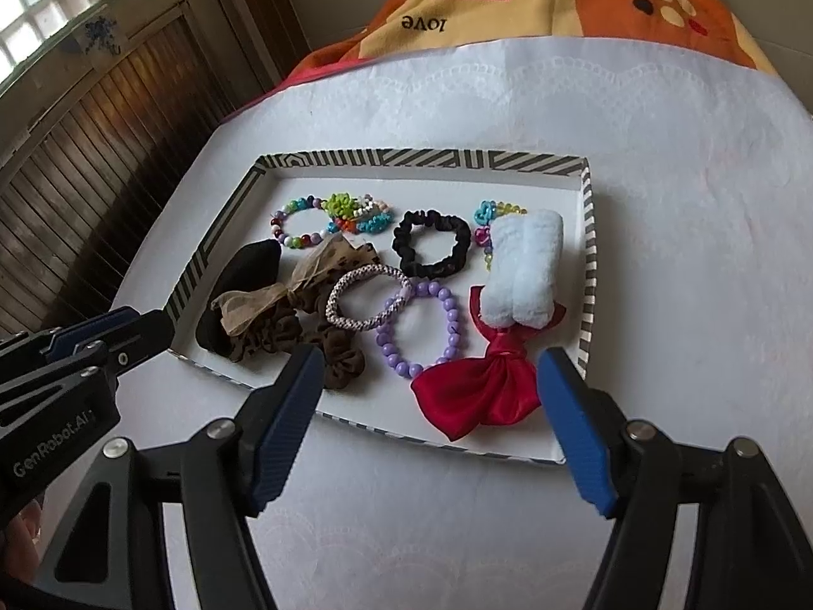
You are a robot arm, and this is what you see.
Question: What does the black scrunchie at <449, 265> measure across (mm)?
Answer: Looks like 60 mm.

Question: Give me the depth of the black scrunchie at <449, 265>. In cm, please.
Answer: The camera is 28.2 cm from the black scrunchie at <449, 265>.

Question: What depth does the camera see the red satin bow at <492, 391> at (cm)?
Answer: Its depth is about 20.7 cm.

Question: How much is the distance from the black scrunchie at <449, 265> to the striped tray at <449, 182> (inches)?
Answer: 3.8 in or so.

